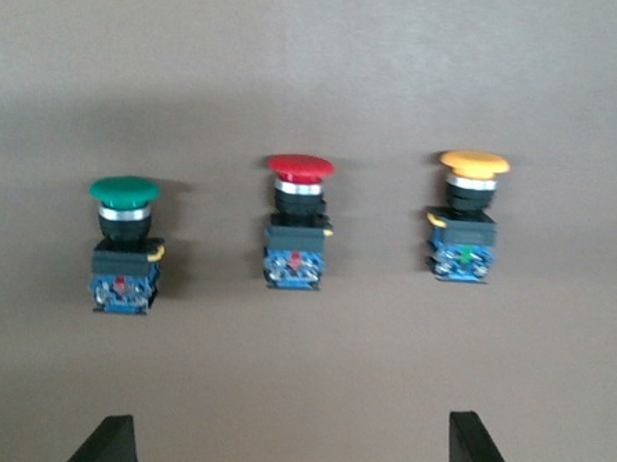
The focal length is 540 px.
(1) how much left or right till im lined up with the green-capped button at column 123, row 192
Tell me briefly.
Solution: Estimate: 10.3 cm left.
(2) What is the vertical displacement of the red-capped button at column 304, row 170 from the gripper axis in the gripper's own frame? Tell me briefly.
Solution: Should be 7.6 cm up.
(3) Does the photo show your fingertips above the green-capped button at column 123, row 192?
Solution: No.
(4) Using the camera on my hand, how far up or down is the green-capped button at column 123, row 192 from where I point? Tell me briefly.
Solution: Approximately 6.4 cm up.
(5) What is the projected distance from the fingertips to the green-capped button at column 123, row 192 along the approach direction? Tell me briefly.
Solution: About 14.5 cm along the axis.
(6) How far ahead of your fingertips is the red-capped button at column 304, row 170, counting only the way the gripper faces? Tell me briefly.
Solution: About 14.8 cm along the axis.
